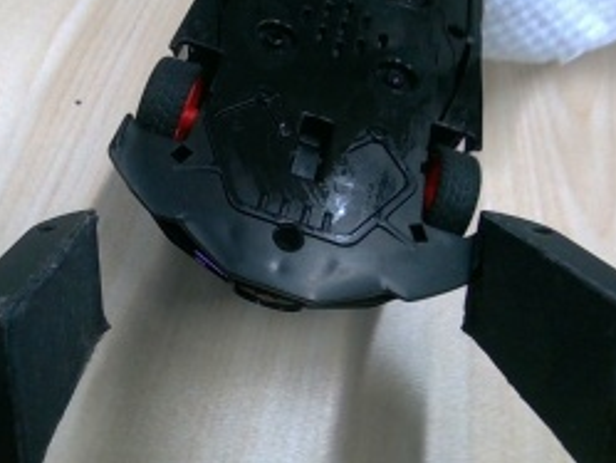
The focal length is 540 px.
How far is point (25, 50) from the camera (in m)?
0.15
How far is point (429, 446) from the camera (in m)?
0.11
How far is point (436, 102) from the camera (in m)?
0.10
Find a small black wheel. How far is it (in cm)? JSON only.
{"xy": [453, 172], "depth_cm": 8.7}
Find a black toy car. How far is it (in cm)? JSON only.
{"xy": [300, 172], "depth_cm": 8.5}
